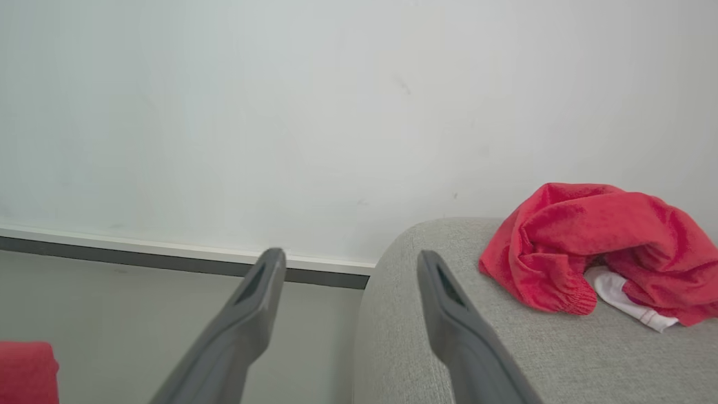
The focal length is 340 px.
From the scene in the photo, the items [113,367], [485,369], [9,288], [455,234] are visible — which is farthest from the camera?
[9,288]

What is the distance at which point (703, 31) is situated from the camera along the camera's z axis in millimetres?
504

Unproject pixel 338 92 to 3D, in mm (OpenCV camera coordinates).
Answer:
(-34, -177, 567)

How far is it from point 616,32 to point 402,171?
382 mm

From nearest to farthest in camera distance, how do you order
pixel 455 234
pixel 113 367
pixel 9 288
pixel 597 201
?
pixel 597 201 < pixel 455 234 < pixel 113 367 < pixel 9 288

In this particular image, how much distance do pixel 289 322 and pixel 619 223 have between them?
22.56 inches

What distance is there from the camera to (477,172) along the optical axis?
24.57 inches

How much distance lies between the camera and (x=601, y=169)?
61.5 centimetres

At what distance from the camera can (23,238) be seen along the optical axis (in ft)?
2.327

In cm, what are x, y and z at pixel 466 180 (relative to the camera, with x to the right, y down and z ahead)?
(19.9, -4.0, 63.1)

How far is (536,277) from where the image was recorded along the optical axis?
0.247 metres

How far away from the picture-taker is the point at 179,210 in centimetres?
67.8

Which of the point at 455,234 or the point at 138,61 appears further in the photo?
the point at 138,61

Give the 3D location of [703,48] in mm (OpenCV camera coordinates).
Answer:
(533, -239, 515)

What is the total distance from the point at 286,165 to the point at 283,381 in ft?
1.246

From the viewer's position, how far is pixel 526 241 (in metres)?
0.267

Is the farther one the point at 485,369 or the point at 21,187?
the point at 21,187

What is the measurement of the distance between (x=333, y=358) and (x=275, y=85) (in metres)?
0.483

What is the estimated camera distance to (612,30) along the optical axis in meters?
0.512

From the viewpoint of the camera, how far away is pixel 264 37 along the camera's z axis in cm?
53.3

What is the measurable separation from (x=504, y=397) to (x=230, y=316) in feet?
0.203

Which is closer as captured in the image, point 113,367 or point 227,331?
point 227,331

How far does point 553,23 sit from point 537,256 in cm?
43.2
